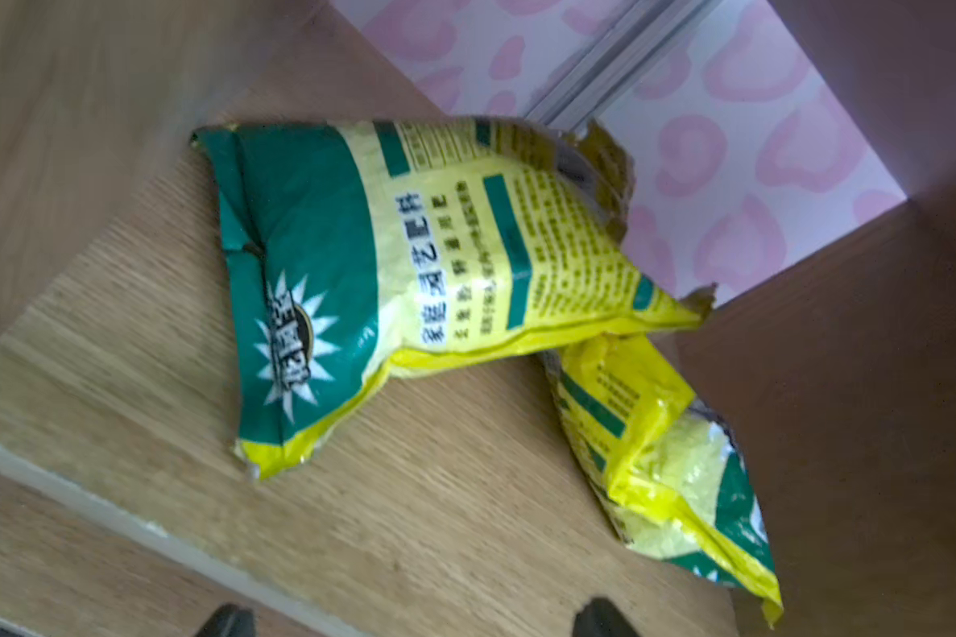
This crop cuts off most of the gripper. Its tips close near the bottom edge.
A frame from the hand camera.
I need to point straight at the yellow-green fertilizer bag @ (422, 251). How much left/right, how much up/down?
0 centimetres right; 4 centimetres up

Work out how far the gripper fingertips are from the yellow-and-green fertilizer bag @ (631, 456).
11 centimetres

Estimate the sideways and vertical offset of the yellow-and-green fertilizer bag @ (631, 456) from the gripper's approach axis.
7 centimetres right; 3 centimetres down

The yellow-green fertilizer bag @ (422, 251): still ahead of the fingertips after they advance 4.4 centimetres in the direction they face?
Yep

